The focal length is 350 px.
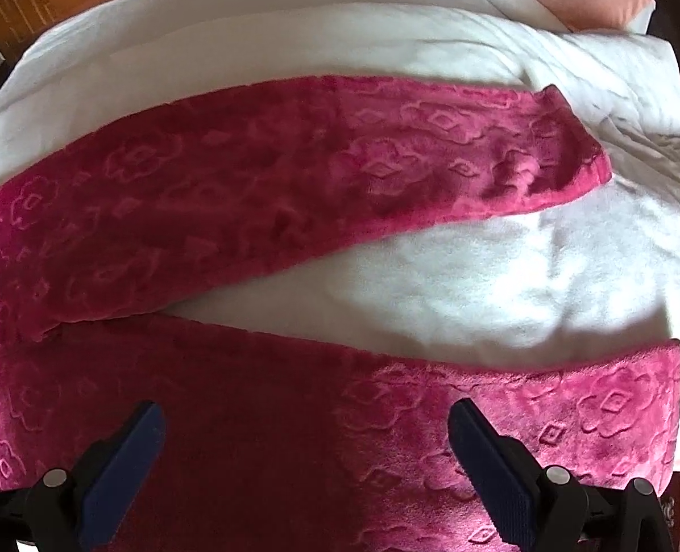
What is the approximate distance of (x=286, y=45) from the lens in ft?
1.27

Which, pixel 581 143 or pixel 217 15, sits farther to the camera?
pixel 217 15

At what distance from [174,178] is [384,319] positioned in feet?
0.77

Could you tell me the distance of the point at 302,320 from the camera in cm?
28.2

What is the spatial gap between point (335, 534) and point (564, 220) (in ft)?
1.20

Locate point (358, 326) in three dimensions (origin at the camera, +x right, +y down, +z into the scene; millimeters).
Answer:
(15, 40, 284)

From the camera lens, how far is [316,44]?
0.39 meters

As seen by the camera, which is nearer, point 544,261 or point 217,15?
point 544,261

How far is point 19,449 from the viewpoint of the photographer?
0.698ft

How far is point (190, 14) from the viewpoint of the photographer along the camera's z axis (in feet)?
2.27

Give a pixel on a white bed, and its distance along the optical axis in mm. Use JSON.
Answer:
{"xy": [506, 285], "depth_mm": 302}

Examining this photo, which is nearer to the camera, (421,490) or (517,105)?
(421,490)

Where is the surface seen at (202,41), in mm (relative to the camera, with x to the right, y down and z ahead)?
(-179, -336, 388)

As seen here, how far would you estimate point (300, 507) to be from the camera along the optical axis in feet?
0.75

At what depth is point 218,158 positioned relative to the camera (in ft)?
1.04

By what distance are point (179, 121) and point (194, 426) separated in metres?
0.30

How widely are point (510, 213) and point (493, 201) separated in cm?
2.5

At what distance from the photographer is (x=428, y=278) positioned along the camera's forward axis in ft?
0.98
